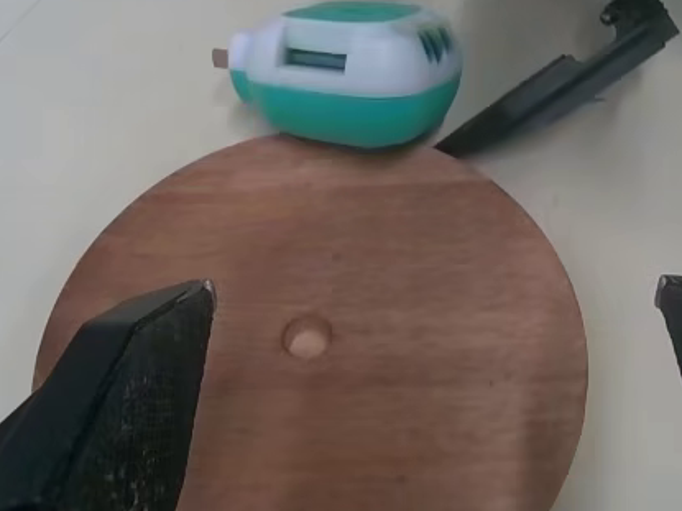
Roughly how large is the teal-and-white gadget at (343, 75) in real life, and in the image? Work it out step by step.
Physical size: about 7.3 cm
Opposite edges: (229, 75), (460, 75)
Size in pixels = 460 - 229 = 231 px
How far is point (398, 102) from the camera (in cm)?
18.5
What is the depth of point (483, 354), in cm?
16.2
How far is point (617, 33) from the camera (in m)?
0.194
